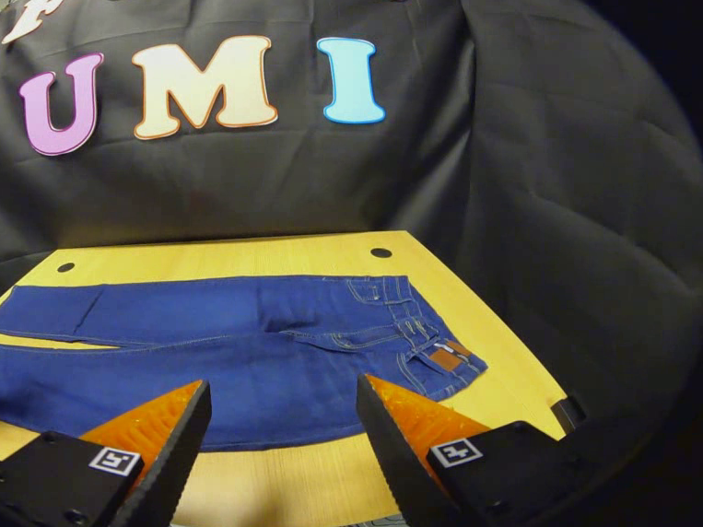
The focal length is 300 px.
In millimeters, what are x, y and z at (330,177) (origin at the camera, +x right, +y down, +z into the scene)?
(-47, -244, 713)

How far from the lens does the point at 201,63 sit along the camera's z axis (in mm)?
446

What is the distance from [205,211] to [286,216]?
8.09 inches

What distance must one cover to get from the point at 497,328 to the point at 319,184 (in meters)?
0.547

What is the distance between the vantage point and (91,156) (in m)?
0.443

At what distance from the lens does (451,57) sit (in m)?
0.648

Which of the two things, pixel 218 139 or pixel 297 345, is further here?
pixel 218 139

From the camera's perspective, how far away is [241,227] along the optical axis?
697 millimetres

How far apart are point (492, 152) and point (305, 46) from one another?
60.4cm

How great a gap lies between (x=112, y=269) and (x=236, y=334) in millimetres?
401

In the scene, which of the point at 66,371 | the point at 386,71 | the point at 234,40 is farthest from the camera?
the point at 386,71

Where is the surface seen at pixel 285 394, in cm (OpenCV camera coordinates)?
(-7.2, 18.2, 31.9)

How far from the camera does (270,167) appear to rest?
644 mm

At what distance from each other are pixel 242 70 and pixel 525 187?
78.1cm

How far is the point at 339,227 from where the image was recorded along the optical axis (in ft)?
2.621

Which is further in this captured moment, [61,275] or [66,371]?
[61,275]

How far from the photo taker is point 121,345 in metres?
0.327

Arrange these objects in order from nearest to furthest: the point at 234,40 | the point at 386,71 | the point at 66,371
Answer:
the point at 66,371 → the point at 234,40 → the point at 386,71

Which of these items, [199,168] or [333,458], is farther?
[199,168]

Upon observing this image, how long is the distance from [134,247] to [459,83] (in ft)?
3.548

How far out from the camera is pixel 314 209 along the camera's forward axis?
0.744 meters

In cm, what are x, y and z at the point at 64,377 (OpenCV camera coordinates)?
(-38.2, 19.3, 23.2)

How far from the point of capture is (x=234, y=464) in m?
0.222
